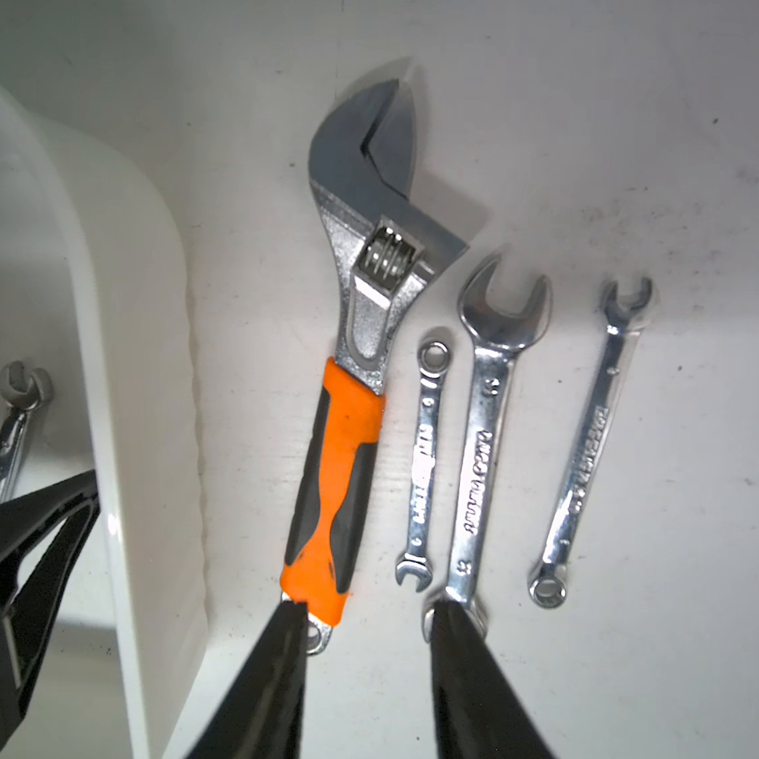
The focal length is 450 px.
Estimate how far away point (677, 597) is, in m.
0.171
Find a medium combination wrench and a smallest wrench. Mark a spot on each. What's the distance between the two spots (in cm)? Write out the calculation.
Medium combination wrench: at (625, 312), depth: about 14.6 cm
Smallest wrench: at (434, 353), depth: about 15.8 cm
Difference in the image plane: about 6.1 cm
Depth difference = 15.8 - 14.6 = 1.2 cm
Total distance = sqrt(difference in the image plane^2 + depth difference^2) = sqrt(6.1^2 + 1.2^2) = 6.2 cm
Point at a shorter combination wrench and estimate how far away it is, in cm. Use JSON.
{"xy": [25, 387], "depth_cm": 18.0}
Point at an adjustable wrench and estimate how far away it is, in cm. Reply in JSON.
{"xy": [394, 248], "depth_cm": 13.9}
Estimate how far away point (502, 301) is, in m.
0.151
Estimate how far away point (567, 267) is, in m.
0.145
